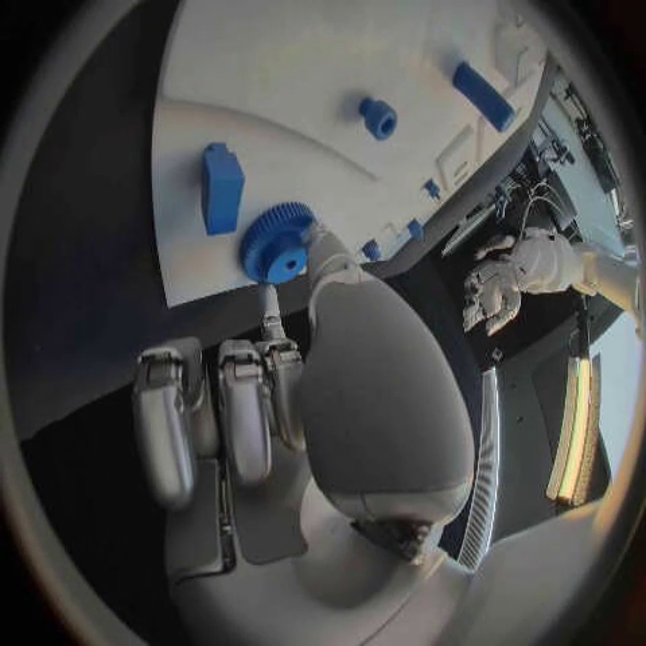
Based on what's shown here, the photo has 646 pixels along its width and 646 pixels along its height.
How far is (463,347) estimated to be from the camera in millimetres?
1741

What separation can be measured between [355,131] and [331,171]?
0.099 ft

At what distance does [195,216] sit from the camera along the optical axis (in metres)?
0.075

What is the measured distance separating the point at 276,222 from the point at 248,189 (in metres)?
0.025

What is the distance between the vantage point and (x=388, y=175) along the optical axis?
128mm

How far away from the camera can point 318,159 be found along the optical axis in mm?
89

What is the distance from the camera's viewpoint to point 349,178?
113mm

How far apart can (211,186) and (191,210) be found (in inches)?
1.36

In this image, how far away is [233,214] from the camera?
0.064 meters

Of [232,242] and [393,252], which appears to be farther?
[393,252]

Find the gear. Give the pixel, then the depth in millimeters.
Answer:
(276, 241), 112 millimeters

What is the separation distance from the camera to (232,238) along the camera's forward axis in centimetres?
10.4

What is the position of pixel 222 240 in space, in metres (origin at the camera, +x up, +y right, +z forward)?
(0.041, -0.059, 0.099)

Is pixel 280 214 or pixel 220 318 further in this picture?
pixel 220 318

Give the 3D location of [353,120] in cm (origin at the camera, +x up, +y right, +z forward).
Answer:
(7.9, 1.7, 6.6)

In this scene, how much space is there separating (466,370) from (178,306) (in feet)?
7.495

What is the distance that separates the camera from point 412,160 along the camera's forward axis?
0.400 feet
